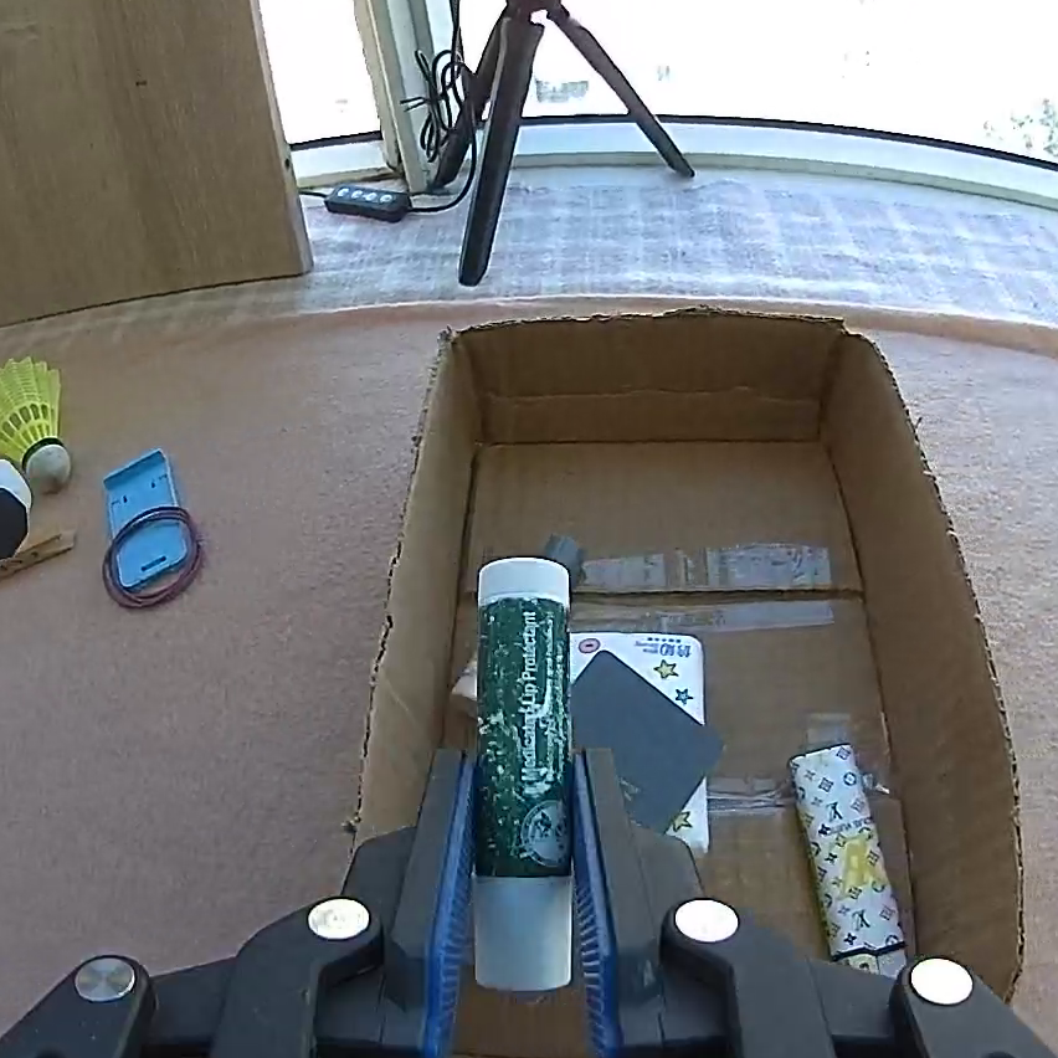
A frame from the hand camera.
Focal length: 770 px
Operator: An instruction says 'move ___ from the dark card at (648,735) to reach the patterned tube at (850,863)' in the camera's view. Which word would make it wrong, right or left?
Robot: left
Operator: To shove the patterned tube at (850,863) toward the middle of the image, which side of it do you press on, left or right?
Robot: right
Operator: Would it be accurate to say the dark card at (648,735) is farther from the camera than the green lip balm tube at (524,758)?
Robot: yes
